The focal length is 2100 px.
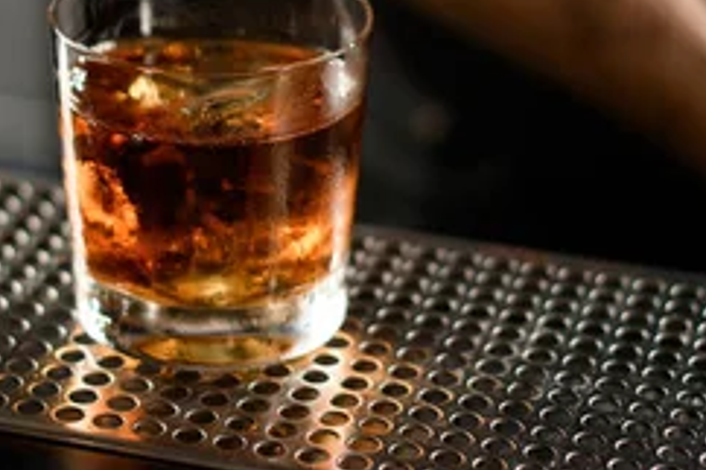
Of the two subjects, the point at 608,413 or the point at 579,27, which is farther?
the point at 579,27

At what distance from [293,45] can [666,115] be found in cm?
52

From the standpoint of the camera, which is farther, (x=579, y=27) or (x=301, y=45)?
(x=579, y=27)

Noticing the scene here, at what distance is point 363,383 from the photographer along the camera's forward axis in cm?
74

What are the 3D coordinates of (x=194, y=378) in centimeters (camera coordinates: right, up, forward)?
(-6, -5, 74)

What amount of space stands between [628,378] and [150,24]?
0.22 m

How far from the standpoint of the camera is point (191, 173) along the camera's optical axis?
70 centimetres

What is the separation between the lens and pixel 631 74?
4.16 ft

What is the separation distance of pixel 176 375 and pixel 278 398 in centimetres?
4

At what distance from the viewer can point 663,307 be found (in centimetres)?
81

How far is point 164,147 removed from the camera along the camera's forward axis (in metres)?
0.70

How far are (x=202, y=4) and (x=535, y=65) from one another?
60 cm

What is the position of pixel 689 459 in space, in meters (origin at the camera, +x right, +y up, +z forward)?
(0.11, -0.07, 0.70)

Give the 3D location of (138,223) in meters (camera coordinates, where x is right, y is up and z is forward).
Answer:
(-0.07, 0.00, 0.72)

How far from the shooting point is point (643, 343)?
777mm

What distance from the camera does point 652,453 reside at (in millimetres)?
705

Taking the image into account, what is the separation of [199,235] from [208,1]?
0.11 meters

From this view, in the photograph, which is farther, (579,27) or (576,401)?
(579,27)

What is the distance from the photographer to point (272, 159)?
71 centimetres

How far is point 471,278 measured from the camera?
2.71 ft

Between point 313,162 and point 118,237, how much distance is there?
0.07 metres
